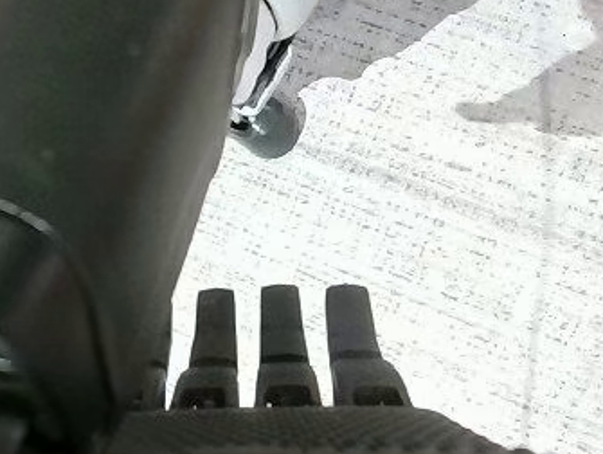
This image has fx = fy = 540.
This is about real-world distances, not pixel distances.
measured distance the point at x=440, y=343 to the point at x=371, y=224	14.8 cm.
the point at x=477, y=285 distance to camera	62.3 cm.
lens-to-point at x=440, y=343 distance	61.8 cm.
